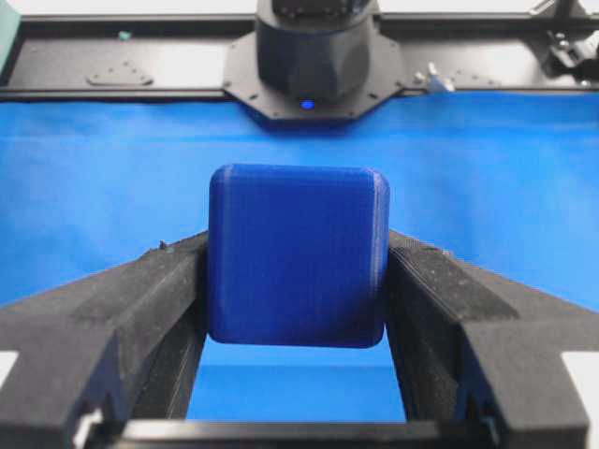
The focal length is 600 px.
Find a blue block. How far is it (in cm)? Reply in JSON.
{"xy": [297, 253], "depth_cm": 13.7}
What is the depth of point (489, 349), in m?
0.09
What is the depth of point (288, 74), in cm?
56.6
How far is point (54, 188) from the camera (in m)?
0.53
